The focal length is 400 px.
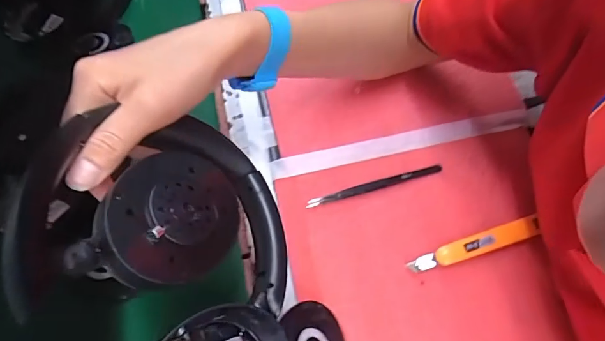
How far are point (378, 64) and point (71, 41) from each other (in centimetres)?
34.0

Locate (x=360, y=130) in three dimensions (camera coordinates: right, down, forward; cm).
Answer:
(6.0, -4.1, 41.4)

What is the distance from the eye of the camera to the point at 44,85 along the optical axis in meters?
0.436

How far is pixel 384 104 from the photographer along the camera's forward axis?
420 millimetres

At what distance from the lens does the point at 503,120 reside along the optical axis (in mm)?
411

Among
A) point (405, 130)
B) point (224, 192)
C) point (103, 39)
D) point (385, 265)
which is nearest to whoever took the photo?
point (224, 192)

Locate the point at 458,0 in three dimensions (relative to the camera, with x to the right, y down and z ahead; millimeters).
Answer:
(118, -128, 302)

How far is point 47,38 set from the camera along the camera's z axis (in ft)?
1.432

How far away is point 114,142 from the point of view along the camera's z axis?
0.217 metres

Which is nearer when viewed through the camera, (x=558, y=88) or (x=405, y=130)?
(x=558, y=88)

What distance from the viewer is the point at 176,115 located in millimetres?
236

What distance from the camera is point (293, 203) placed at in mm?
377

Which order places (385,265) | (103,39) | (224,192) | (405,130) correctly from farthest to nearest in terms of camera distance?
(103,39), (405,130), (385,265), (224,192)

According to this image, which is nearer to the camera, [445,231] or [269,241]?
[269,241]

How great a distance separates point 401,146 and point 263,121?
0.474 feet

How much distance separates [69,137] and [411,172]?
0.945ft

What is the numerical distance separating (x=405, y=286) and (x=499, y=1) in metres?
0.234

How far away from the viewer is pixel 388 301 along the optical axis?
34.5 centimetres

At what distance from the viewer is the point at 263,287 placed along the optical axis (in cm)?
25.1

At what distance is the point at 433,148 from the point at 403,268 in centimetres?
12.5

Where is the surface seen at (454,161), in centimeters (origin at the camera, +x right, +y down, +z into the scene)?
(14.9, -0.8, 39.4)

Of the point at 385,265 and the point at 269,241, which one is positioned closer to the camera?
the point at 269,241

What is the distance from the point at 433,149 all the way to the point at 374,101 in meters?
0.078
